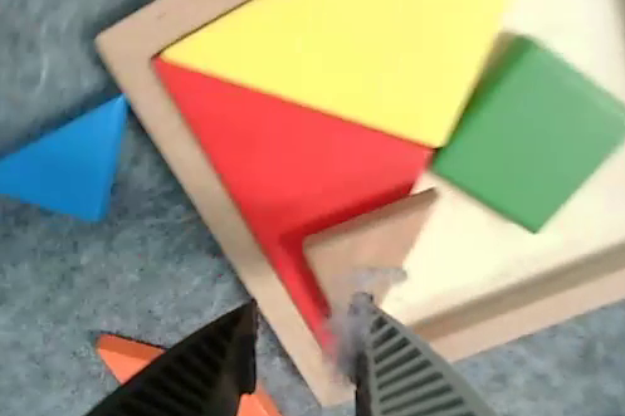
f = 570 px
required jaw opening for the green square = 3 centimeters
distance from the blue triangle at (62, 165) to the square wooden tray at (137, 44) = 4 centimeters
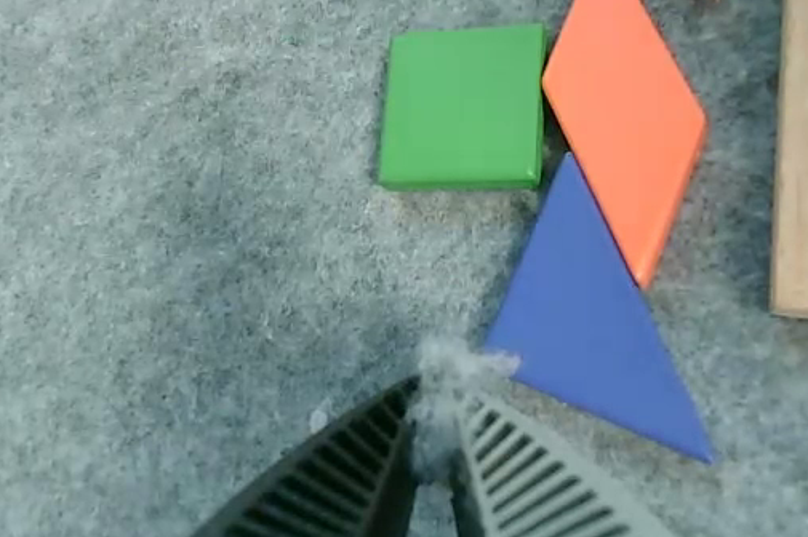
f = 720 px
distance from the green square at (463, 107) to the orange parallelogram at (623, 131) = 4 centimeters
